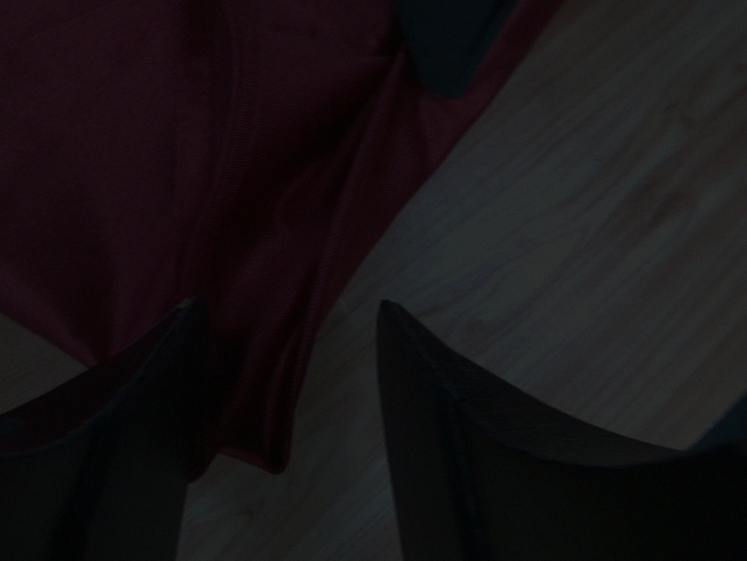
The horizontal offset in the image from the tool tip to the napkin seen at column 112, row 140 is 0.054 m left.
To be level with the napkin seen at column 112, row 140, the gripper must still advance 0.055 m.
